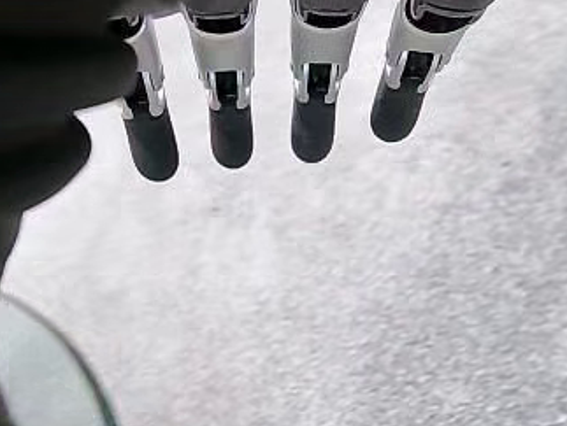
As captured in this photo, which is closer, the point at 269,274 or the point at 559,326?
the point at 559,326

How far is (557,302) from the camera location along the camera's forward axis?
572 mm

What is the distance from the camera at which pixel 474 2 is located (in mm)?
139

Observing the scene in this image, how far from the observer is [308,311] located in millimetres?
669

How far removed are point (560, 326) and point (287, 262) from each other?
1.065ft

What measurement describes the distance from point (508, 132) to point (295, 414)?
43.6 centimetres

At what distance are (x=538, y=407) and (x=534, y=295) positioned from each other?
0.392 ft

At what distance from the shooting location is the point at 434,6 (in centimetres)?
14.6

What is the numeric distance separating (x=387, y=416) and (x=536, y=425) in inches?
5.54

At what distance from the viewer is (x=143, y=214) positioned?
879 mm

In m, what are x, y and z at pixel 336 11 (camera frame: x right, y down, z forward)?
(0.013, -0.050, 0.146)

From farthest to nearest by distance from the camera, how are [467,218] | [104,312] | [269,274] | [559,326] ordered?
[104,312]
[269,274]
[467,218]
[559,326]

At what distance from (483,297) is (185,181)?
0.49 m

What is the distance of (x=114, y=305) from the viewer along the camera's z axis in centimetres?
80.0

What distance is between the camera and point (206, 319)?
722mm

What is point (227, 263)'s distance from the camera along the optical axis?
762 mm

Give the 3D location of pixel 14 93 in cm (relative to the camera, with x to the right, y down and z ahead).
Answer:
(-2.3, -1.0, 4.9)

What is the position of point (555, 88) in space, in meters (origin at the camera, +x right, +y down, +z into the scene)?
(0.341, -0.152, 0.729)

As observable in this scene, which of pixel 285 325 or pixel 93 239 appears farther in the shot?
pixel 93 239

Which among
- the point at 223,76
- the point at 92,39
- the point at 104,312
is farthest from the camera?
the point at 104,312

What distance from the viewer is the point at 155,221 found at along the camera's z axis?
862mm

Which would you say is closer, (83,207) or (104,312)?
(104,312)

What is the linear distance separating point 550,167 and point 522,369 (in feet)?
0.82
